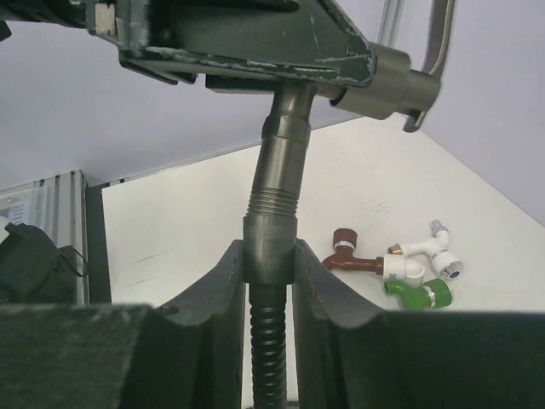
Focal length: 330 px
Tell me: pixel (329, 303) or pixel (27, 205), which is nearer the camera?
Pixel (329, 303).
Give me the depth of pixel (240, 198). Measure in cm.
About 62.8 cm.
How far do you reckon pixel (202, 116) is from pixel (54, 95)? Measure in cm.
About 27.5 cm.
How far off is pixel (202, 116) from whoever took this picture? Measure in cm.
About 73.2 cm.
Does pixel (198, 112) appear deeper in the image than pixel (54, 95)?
Yes.
